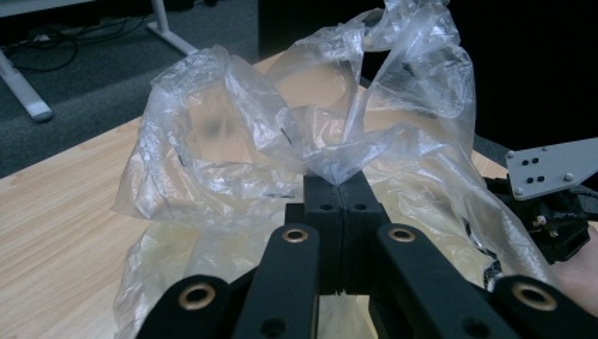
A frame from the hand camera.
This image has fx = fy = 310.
Tell me the distance between the camera and the spot at pixel x=33, y=93. Measure in m.
=> 1.29
In three-dimensional space, how far apart are the spot at pixel x=121, y=44 and the spot at pixel x=99, y=117? Measure in m.
=> 0.62
From this vantage point, how far off is the spot at pixel x=192, y=17? Measure in m.
=> 1.99
which is deeper the spot at pixel x=243, y=19 or the spot at pixel x=121, y=44
=> spot at pixel x=243, y=19
how far is it the spot at pixel x=33, y=93 to the spot at pixel x=243, y=19
Measure in m.
=> 1.29
